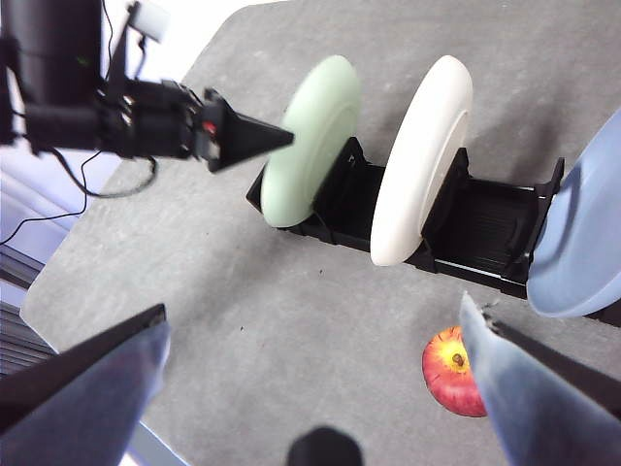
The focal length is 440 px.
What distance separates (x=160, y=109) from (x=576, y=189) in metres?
0.386

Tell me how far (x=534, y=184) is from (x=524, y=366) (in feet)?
1.388

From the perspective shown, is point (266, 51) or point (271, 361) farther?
point (266, 51)

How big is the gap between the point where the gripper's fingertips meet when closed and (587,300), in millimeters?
226

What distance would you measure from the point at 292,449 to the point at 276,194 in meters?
0.350

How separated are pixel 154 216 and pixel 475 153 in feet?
1.700

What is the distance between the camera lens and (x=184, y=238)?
0.681 m

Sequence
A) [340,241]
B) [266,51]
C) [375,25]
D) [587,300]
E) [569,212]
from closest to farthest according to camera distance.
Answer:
[587,300] < [569,212] < [340,241] < [375,25] < [266,51]

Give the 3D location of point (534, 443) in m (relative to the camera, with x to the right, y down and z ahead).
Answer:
(0.048, 0.047, 0.098)

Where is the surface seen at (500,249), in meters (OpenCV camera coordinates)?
(0.185, 0.018, 0.446)

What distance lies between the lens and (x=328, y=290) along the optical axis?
0.515 meters

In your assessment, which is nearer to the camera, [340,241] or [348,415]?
[348,415]

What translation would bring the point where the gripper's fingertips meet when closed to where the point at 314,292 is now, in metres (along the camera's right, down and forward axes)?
(-0.004, 0.047, 0.388)

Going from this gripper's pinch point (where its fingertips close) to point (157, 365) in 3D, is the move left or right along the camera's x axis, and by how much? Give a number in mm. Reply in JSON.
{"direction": "left", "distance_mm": 44}

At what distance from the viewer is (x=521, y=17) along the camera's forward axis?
601 mm

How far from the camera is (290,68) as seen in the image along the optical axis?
791 millimetres

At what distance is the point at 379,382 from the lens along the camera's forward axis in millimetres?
435

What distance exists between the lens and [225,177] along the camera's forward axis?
0.715 metres

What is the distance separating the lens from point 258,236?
0.613m

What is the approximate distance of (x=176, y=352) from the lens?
0.571 meters

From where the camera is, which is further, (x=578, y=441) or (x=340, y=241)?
(x=340, y=241)

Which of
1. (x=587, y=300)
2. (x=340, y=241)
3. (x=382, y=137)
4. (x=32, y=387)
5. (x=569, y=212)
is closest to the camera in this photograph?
(x=32, y=387)

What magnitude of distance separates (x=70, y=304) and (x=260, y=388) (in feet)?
1.364

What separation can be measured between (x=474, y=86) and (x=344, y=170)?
0.211m

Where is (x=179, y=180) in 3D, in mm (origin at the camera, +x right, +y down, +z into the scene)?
(-241, -90, 765)

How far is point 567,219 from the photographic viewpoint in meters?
0.419

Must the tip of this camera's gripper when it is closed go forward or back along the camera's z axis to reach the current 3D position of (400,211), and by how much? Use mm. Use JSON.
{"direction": "forward", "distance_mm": 207}
